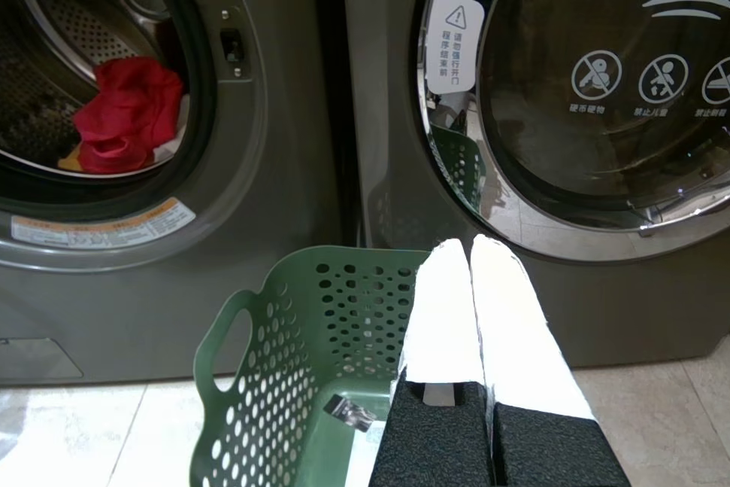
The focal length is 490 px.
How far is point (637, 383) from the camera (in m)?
0.91
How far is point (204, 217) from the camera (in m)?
0.66
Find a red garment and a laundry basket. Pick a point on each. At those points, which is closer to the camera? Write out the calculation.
Red garment: at (123, 121), depth ≈ 69.2 cm
Laundry basket: at (327, 311), depth ≈ 76.5 cm
Compare the depths: 69.2 < 76.5
Answer: red garment
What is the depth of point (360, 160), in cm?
61.4
